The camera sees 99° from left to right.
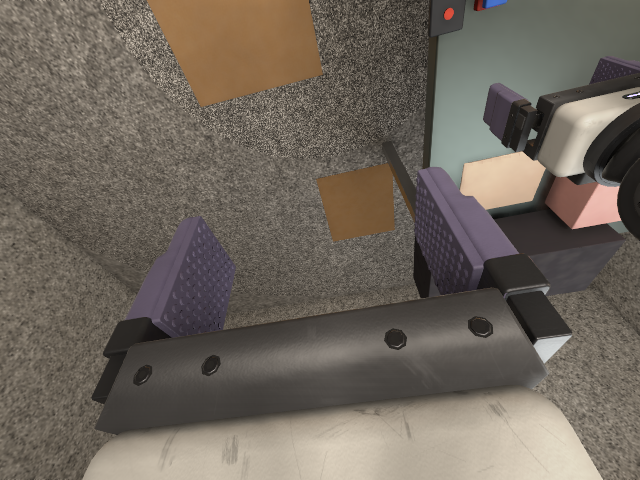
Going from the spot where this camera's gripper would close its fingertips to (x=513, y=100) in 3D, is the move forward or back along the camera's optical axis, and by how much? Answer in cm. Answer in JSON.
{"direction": "forward", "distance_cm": 12.0}

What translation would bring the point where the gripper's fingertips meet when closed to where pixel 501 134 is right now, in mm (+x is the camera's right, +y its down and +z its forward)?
(184, -98, 144)

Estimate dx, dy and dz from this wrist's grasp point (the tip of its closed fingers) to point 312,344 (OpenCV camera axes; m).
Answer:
(0.001, 0.031, -0.068)

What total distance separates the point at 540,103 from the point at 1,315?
231.0 cm

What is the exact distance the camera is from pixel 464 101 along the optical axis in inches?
23.82

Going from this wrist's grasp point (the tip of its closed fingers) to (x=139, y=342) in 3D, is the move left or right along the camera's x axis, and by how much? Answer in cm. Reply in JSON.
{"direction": "left", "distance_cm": 5.1}

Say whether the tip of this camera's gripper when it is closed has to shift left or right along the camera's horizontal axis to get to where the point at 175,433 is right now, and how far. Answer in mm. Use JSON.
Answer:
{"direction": "left", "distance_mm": 27}

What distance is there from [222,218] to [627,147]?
1842mm

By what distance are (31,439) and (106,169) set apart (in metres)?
1.521

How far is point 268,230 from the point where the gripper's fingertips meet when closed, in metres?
1.820

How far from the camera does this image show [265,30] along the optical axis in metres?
1.124

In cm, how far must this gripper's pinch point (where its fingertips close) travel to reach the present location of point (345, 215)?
172.9

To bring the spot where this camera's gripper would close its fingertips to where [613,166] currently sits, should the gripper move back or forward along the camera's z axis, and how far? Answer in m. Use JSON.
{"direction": "forward", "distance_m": 0.068}

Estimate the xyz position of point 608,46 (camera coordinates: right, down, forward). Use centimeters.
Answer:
(57.1, -38.3, 54.5)

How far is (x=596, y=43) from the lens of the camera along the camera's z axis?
0.540m

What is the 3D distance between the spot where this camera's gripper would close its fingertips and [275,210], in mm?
1697

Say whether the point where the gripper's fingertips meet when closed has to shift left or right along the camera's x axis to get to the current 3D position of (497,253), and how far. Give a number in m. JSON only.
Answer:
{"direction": "right", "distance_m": 0.052}

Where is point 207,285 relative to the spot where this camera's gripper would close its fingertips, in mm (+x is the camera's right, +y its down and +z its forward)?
(-45, 27, -13)

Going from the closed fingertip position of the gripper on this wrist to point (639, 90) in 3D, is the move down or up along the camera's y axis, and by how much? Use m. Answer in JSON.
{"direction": "up", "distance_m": 0.105}

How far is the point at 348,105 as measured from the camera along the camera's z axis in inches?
53.30
